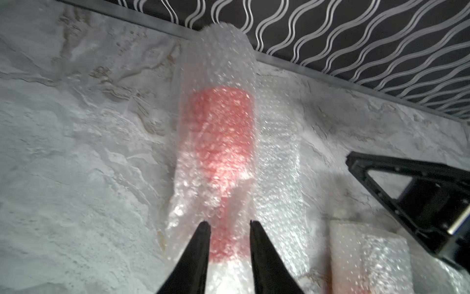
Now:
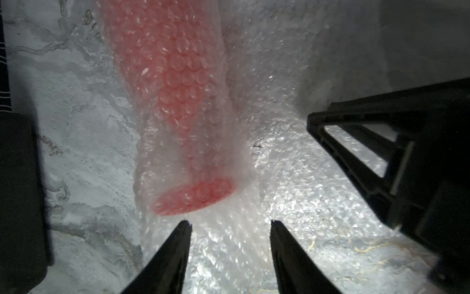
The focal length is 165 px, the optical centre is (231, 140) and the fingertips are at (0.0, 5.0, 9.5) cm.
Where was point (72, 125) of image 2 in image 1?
[24, 171]
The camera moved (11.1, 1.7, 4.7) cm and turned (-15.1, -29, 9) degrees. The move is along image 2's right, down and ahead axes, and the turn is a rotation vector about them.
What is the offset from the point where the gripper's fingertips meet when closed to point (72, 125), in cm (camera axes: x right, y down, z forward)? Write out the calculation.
Same point in image 1: (24, 171)
Lens distortion: small
Without the rotation = (24, 171) rotated by (15.1, 29, -9) degrees = (167, 140)
Parallax in x = 167 − 72 = 95 px
Pixels from centre = 167 − 231 = -64 px
Depth = (focal length × move right − pixels from centre × move ahead) ÷ parallax = (165 × 11.1 − (-64) × 4.7) ÷ 95 = (1831.5 − (-300.8)) ÷ 95 = 2132.3 ÷ 95 = 22.4 cm
Right of the camera ≈ -21.7 cm
Down from the camera ≈ -1.8 cm
From the fingertips = (right, down, depth) − fingertips = (-21.7, -1.8, 22.4) − (0.0, 5.0, 9.5) = (-21.7, -6.8, 12.9) cm
If I closed now, would that point be between the fingertips? no
